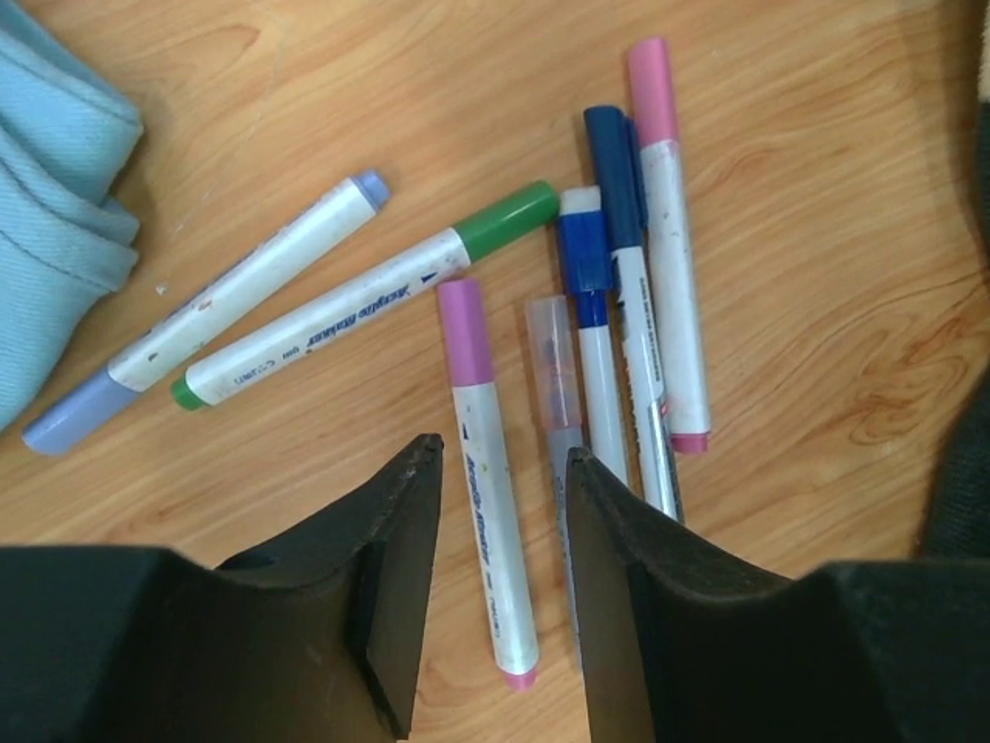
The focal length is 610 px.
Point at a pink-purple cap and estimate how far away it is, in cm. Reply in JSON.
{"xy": [652, 78], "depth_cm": 17.5}
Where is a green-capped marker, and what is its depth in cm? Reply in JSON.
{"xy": [444, 254], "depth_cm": 17.1}
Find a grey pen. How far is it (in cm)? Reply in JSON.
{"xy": [548, 321], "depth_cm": 17.7}
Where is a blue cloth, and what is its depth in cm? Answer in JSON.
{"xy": [70, 130], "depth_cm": 14.9}
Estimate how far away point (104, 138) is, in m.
0.152
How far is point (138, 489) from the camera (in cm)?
17.9
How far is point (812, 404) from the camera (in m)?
0.193
